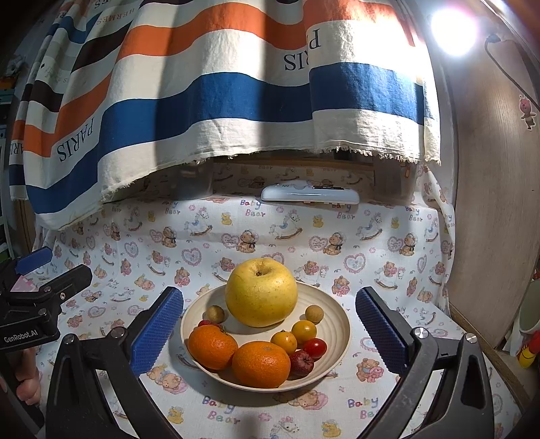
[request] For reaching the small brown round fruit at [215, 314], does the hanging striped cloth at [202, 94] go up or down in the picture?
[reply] Down.
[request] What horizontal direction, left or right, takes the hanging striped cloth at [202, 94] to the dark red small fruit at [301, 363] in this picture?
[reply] Right.
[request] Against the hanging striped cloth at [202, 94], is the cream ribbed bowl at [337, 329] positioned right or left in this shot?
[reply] Right.
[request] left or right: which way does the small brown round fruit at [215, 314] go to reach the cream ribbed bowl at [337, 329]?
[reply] Right.
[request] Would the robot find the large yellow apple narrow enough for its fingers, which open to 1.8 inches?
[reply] No.
